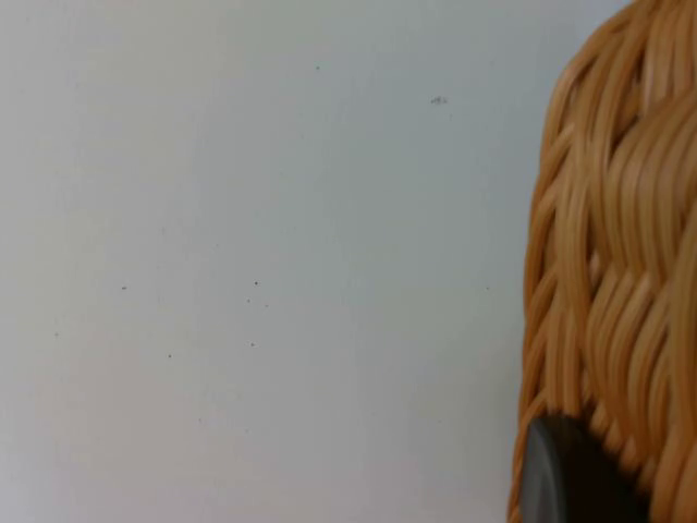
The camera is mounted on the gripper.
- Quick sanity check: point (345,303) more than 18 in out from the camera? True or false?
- false
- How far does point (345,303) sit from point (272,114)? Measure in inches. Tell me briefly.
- Looks like 2.8 in.
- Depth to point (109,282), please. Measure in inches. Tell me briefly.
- It's roughly 8.4 in from the lens.
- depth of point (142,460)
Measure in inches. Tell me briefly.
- 8.8 in, roughly.
